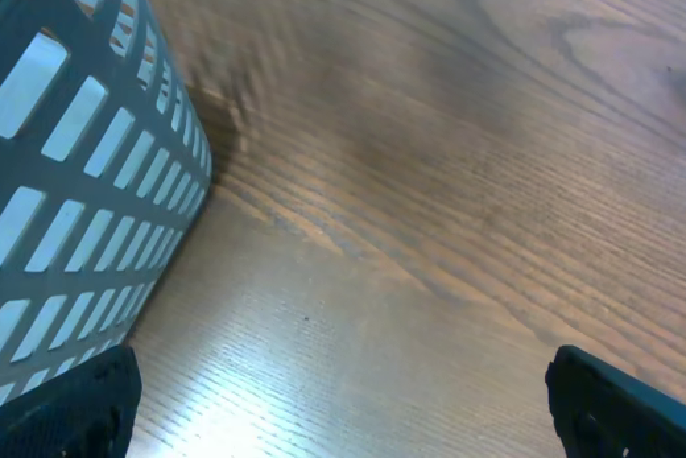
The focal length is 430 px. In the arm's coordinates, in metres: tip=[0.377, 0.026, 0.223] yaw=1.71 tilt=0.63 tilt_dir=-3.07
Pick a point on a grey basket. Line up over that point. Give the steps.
Grey basket: at (62, 152)
Where the gripper would land: (320, 318)
Offset right in the picture ≈ -0.079 m
Offset up in the picture ≈ 0.056 m
Picture right, in the arm's axes = (cos(yaw), sin(yaw)) = (cos(1.71), sin(1.71)) = (-0.139, 0.990)
Picture up, in the arm's axes = (-sin(yaw), cos(yaw)) = (-0.990, -0.139)
Move = offset right * picture right + offset up * picture up = -0.079 * (-0.139, 0.990) + 0.056 * (-0.990, -0.139) = (-0.044, -0.086) m
New position = tip + move = (0.377, 0.026) + (-0.044, -0.086) = (0.333, -0.060) m
Length of the move = sqrt((-0.044)^2 + (-0.086)^2) = 0.097 m
Lined up before moving (within 0.02 m)? 0.097 >= 0.02, so no
